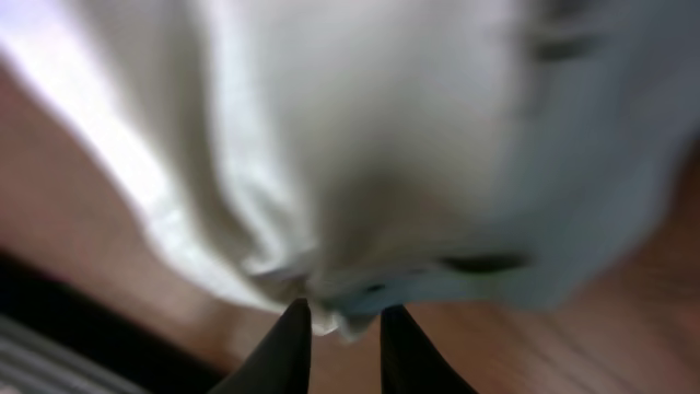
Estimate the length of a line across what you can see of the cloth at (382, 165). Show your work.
Actual size ~ 16.9 cm
Edge pixels: (101, 165), (679, 165)
Size in pixels = 679 - 101 = 578 px
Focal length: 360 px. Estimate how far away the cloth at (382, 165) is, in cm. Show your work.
Distance = focal length * actual size / size in pixels = 360 * 16.9 / 578 = 10.5 cm
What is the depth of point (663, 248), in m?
0.10
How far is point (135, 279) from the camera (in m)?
0.14
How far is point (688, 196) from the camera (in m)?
0.09
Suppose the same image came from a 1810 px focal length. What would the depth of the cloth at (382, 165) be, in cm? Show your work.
Distance = focal length * actual size / size in pixels = 1810 * 16.9 / 578 = 52.9 cm
